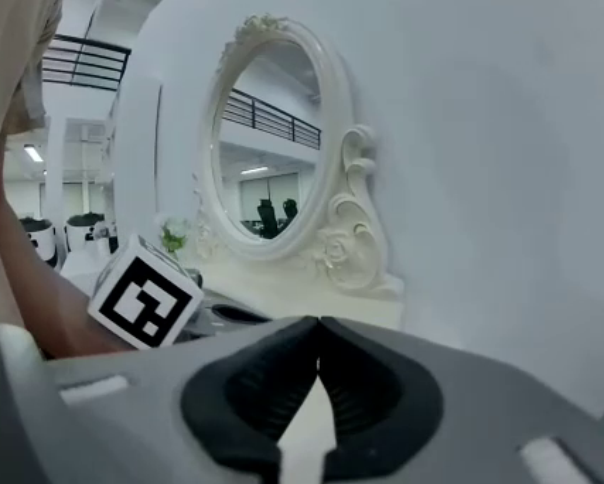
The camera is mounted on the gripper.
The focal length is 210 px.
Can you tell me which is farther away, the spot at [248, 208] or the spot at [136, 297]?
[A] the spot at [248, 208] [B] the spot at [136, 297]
[A]
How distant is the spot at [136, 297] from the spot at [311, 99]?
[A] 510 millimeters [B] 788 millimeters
[A]
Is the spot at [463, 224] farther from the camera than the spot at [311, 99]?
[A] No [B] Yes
[A]
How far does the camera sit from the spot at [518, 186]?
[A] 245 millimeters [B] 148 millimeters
[A]
